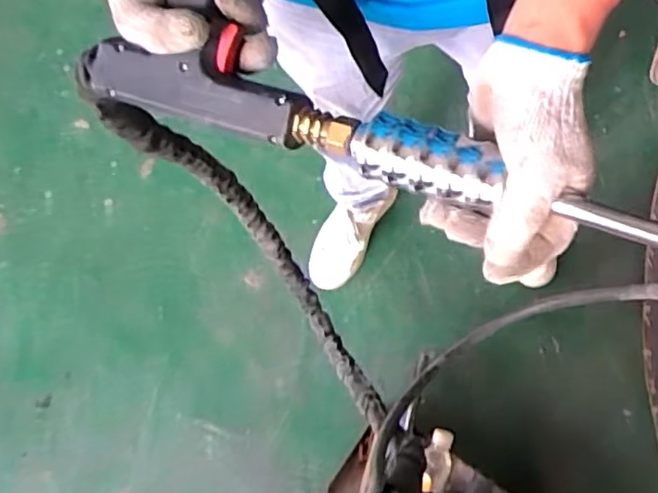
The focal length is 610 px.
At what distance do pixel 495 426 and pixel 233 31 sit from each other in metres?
0.94

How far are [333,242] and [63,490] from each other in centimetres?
63.1

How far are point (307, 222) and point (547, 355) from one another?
0.57 meters

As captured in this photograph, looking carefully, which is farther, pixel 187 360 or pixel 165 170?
pixel 165 170

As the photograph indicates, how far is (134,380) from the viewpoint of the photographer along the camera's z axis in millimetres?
1320

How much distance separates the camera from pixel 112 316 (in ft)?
4.59

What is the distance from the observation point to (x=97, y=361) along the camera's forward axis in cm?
134.8

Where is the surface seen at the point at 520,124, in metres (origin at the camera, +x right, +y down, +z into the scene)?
(0.109, -0.069, 0.329)

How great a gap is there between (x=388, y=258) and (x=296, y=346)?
24.8cm

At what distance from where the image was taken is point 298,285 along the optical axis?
1.06m

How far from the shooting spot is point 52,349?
1361 mm

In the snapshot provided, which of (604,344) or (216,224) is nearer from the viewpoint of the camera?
(604,344)

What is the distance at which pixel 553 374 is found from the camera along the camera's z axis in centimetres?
114.6

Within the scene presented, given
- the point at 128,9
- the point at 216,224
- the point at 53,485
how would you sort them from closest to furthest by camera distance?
the point at 128,9
the point at 53,485
the point at 216,224

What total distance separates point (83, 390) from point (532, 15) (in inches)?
47.54

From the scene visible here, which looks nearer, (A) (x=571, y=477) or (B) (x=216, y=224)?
(A) (x=571, y=477)

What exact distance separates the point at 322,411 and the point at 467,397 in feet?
0.92

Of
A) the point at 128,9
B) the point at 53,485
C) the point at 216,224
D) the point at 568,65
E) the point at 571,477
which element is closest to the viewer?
the point at 568,65

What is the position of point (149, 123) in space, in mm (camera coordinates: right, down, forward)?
(-173, -125, 627)

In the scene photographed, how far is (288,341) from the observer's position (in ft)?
4.21

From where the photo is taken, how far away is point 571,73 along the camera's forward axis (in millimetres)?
324

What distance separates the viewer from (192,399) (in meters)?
1.30

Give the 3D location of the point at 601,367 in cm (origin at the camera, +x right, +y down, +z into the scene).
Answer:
(52.1, 22.8, 113.4)
